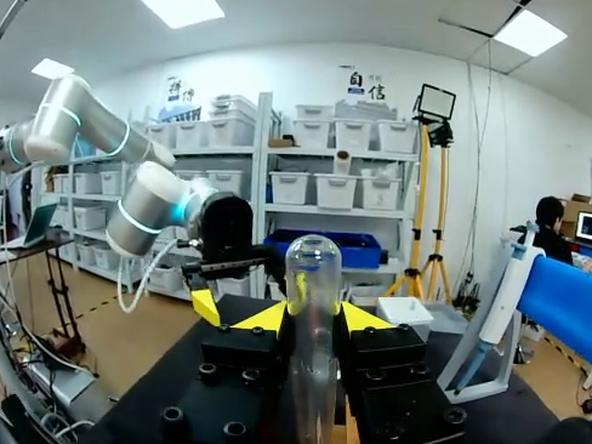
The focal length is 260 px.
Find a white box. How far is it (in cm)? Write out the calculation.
Location: (290, 186)
Edge pixels: (271, 187), (305, 188)
Size in the image = sqrt((305 - 271)^2 + (188 - 187)^2) = 34 px
Real size: about 25.1 cm
Distance from the camera = focal length * real size / size in the image = 260 * 25.1 / 34 = 191.9 cm
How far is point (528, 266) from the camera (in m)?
0.21
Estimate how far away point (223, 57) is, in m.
2.33
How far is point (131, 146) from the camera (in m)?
0.54
